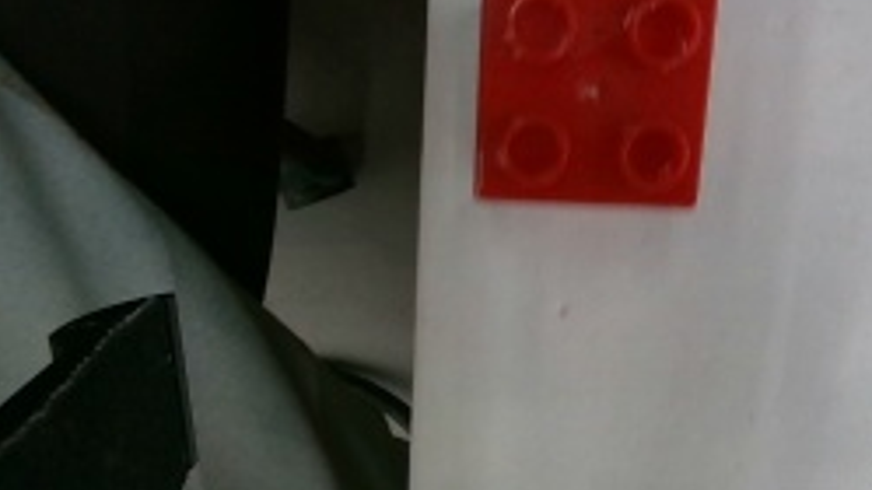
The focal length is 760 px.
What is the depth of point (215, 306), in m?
0.24
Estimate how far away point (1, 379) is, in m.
0.21
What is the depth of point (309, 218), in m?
0.64
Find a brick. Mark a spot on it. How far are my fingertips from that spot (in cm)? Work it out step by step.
Where the fingertips would meet: at (517, 337), depth ≈ 11.2 cm
Brick: at (597, 85), depth ≈ 10.1 cm
Forward = object depth - fingertip depth = 10.1 - 11.2 = -1.1 cm
Right of the fingertips ≈ 1.0 cm
Down from the fingertips ≈ -3.4 cm
Total distance = √(forward² + right² + down²) = √((-1.1)² + 1.0² + (-3.4)²) = 3.7 cm
